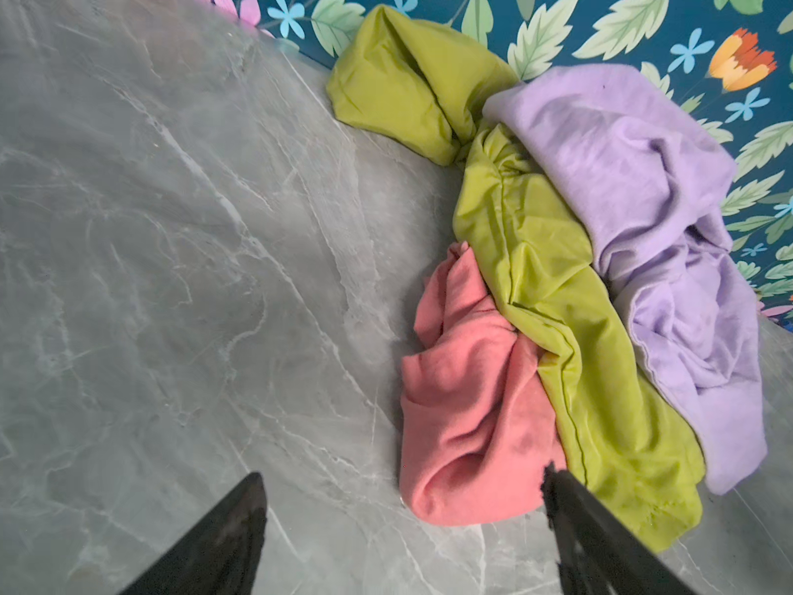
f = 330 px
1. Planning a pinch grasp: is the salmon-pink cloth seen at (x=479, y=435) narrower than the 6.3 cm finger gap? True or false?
false
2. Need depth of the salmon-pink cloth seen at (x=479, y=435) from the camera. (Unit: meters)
about 0.186 m
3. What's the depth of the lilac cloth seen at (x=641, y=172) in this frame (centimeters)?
about 21.3 cm
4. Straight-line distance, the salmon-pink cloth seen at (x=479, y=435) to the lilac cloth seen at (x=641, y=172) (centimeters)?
about 18.6 cm
